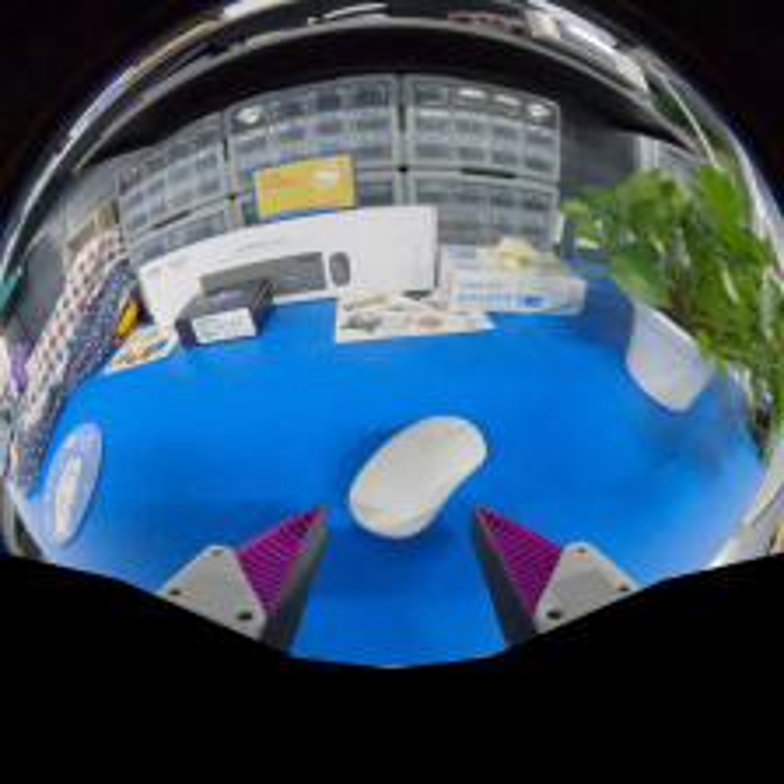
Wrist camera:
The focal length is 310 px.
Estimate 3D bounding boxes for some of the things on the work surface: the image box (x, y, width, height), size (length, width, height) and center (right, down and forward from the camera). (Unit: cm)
white computer mouse: [350, 416, 136, 123]; [11.3, 5.8, 3.1]; [2.1, 6.1, 21.8] cm

